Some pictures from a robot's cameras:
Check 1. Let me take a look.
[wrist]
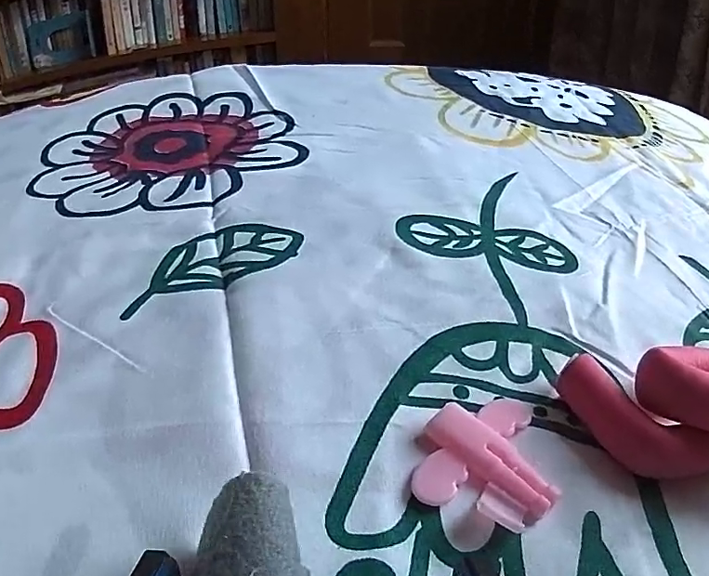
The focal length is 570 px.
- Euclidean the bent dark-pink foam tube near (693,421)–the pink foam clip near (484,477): 6.2 centimetres
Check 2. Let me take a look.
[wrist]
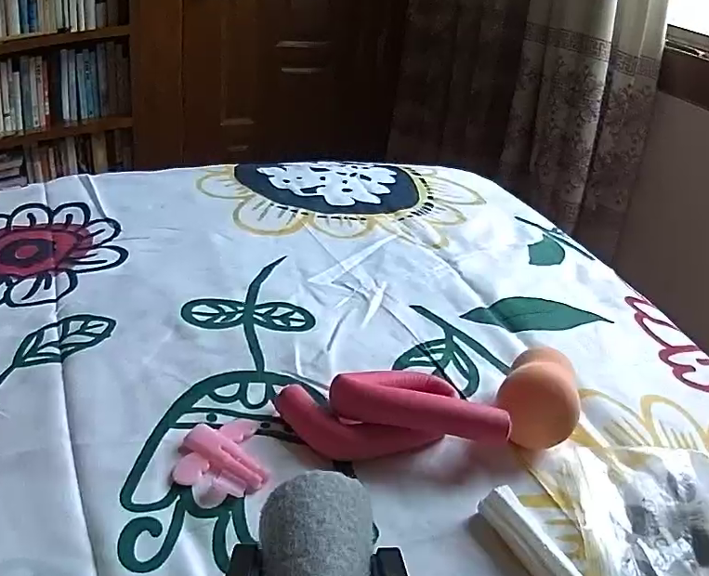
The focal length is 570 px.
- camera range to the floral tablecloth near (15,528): 17.0 centimetres
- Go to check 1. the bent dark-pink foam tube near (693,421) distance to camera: 13.3 centimetres
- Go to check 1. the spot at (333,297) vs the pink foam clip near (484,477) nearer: the pink foam clip near (484,477)
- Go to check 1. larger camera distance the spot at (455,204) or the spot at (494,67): the spot at (494,67)
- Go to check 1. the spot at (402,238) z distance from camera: 21.7 centimetres
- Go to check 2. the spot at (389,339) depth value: 30.1 centimetres
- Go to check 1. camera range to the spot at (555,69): 152.4 centimetres
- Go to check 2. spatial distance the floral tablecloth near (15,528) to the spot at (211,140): 166.8 centimetres
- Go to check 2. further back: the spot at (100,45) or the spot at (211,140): the spot at (211,140)
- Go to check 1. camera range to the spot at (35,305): 18.5 centimetres
